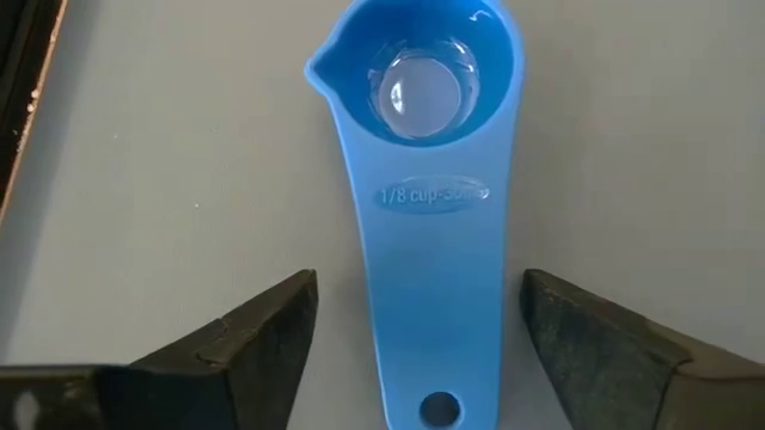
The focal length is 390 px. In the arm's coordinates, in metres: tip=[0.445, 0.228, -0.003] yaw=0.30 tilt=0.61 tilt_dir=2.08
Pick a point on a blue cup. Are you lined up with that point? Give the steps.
Blue cup: at (418, 179)
Spot straight below the gripper: (421, 286)
Offset right in the image ≈ 0.001 m
Offset up in the image ≈ 0.022 m
Image right, in the arm's axes = (cos(yaw), sin(yaw)) = (cos(0.30), sin(0.30)) = (0.955, 0.296)
Image up, in the arm's axes = (-sin(yaw), cos(yaw)) = (-0.296, 0.955)
Move = offset right × image right + offset up × image up = 0.001 × (0.955, 0.296) + 0.022 × (-0.296, 0.955) = (-0.006, 0.021) m
Target = tip + move = (0.445, 0.228) + (-0.006, 0.021) = (0.439, 0.249) m
Length of the move = √((-0.006)² + 0.021²) = 0.022 m
Lined up (within 0.02 m)? 0.022 ≥ 0.02, so no
